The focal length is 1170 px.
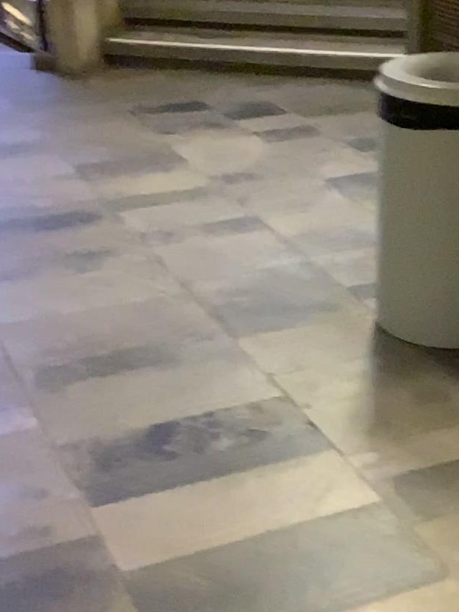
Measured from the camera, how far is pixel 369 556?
2.38 metres

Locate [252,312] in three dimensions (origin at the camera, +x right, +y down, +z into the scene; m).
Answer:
(0.07, 0.02, 3.52)

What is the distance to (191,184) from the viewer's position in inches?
184

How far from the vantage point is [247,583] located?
232cm

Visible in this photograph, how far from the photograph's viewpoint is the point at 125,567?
7.83 feet

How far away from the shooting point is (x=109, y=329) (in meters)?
3.46

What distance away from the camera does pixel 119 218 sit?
14.3ft

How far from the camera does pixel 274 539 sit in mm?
2450

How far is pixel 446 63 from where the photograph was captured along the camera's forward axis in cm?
337

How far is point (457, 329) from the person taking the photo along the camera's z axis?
3192 millimetres
